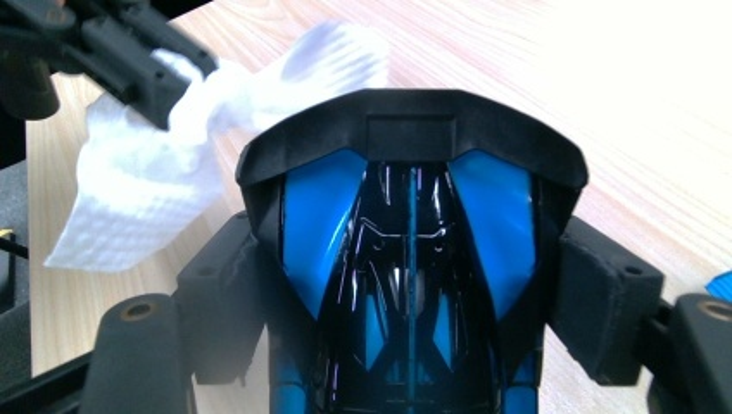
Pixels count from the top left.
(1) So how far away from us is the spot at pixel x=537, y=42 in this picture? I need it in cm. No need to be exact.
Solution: 27 cm or so.
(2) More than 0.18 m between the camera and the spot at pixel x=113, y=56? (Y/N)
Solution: N
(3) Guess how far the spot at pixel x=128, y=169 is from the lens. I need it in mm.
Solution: Roughly 134 mm from the viewpoint.
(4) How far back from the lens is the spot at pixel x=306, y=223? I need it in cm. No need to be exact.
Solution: 7 cm or so.
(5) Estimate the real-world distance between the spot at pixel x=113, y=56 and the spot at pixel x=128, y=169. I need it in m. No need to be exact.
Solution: About 0.04 m.
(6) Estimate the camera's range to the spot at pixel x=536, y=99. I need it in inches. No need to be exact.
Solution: It's roughly 9 in from the lens.
